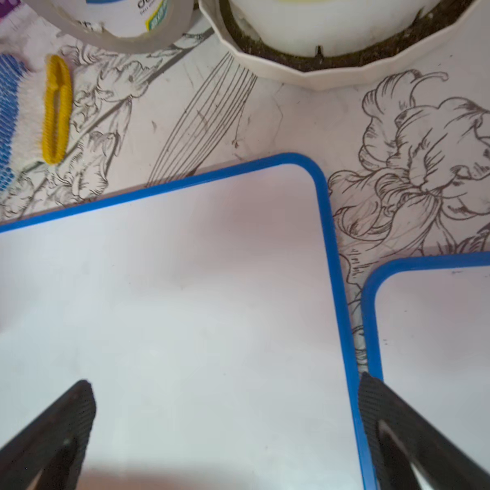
**How far forward is the blue-edged whiteboard located at (x=171, y=291), measured from the fingertips along where the gripper points? Report lengths in centimetres.**
Roughly 7.6 cm

**How far left or right should I steer the arm to line up with the blue-edged whiteboard located at (x=171, y=291)? Report lengths in centimetres.**
3.5 cm to the left

